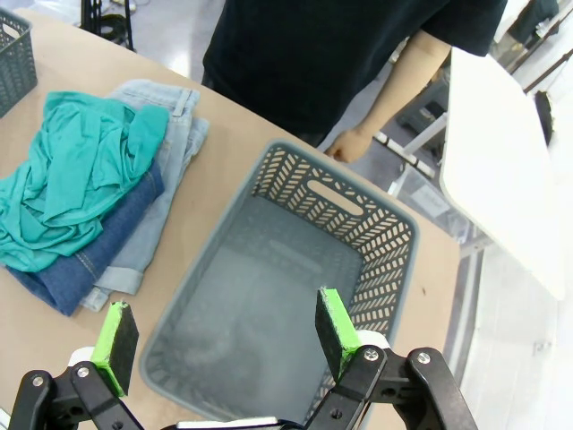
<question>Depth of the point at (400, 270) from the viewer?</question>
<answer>0.378 m.</answer>
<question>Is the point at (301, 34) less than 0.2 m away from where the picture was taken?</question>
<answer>No.</answer>
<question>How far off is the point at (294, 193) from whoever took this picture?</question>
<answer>0.444 m.</answer>
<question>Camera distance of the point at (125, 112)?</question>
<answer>0.379 m.</answer>
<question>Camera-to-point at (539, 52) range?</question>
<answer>1.754 m.</answer>
